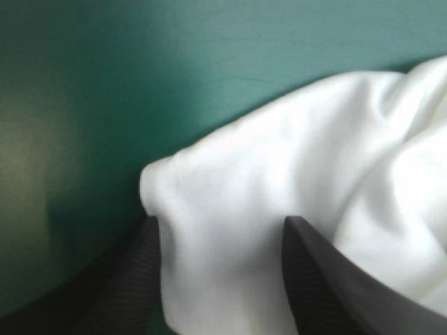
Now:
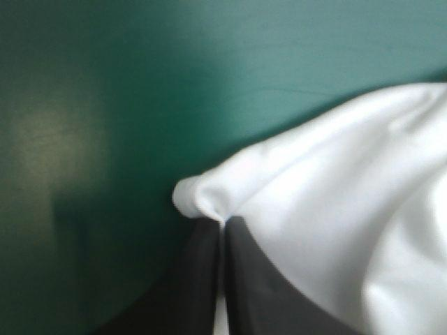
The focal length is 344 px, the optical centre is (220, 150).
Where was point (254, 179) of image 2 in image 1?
[222, 160]
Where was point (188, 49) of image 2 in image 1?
[162, 39]
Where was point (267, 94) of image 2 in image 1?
[234, 83]
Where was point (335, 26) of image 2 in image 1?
[294, 24]
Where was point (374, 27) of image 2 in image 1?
[327, 26]
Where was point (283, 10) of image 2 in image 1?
[248, 8]
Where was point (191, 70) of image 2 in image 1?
[165, 59]
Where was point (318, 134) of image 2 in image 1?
[280, 120]
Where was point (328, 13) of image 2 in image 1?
[288, 12]
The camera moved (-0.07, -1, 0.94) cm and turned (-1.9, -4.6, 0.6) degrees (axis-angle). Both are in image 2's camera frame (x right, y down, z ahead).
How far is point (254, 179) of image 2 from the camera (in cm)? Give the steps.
Same point in image 1: (222, 160)
Lens distortion: small
Without the rotation = (222, 160) rotated by (1.9, 4.6, -0.6) degrees = (250, 148)
Parallax in y = 148 − 179 = -31 px
Pixels from centre = 148 − 150 = -2 px
Depth = (focal length × move down − pixels from centre × move ahead) ÷ parallax = (344 × (-1) − (-2) × 0.94) ÷ (-31) = (-344 − (-1.88)) ÷ (-31) = -342.12 ÷ (-31) = 11.0 cm
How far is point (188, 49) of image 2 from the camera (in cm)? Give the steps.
Same point in image 1: (162, 39)
Lens distortion: small
Without the rotation = (162, 39) rotated by (1.9, 4.6, -0.6) degrees = (188, 28)
Parallax in y = 28 − 49 = -21 px
Pixels from centre = 28 − 150 = -122 px
Depth = (focal length × move down − pixels from centre × move ahead) ÷ parallax = (344 × (-1) − (-122) × 0.94) ÷ (-21) = (-344 − (-114.68)) ÷ (-21) = -229.32 ÷ (-21) = 10.9 cm
